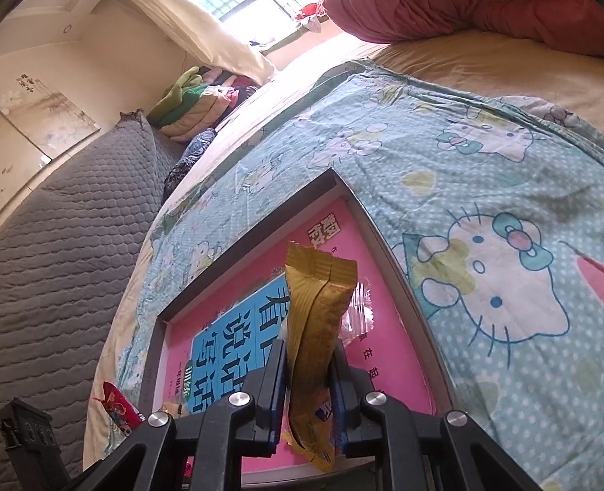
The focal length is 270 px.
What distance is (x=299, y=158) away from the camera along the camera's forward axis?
1.277ft

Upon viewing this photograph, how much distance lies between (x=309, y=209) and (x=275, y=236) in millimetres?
46

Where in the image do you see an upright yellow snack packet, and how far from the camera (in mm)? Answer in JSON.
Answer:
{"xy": [318, 296], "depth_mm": 93}

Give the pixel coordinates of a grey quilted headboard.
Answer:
[50,256]

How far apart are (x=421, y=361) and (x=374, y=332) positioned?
0.123ft

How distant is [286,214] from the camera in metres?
0.267

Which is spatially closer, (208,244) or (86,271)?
(208,244)

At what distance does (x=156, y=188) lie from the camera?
3.821 ft

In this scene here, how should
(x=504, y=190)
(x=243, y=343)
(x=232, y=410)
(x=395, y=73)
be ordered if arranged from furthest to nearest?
(x=395, y=73), (x=243, y=343), (x=504, y=190), (x=232, y=410)

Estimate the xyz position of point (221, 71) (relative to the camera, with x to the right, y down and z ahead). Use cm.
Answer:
(-70.9, -156.7, 192.6)

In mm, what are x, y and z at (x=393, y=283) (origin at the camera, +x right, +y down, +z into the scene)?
(52, 21, 145)

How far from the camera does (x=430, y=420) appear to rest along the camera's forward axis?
2.54 inches

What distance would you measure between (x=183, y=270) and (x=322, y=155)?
0.301 metres

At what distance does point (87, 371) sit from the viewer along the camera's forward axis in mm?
480

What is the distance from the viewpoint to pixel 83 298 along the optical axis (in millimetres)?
601

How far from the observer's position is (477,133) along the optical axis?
19.3 centimetres

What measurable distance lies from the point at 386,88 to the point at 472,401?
430 millimetres

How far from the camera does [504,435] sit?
0.217 feet

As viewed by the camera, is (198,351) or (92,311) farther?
(92,311)
